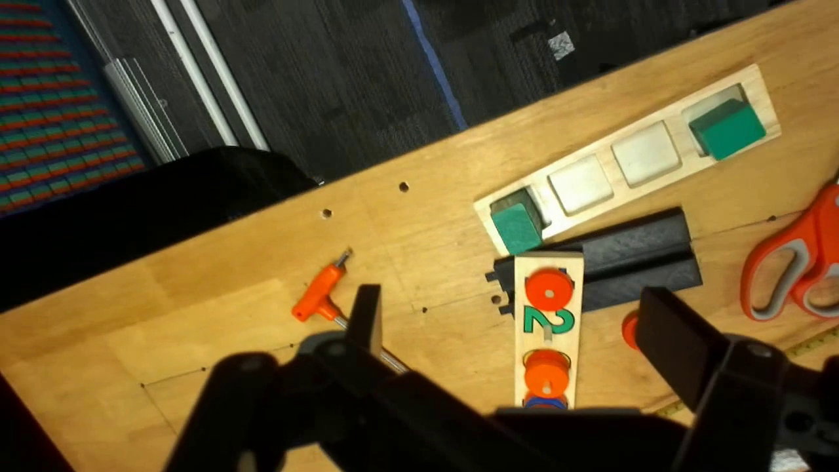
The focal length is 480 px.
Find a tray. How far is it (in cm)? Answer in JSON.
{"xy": [580, 185], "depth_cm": 38.0}
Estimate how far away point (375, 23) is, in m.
1.235
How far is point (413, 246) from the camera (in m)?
0.440
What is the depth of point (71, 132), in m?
1.200
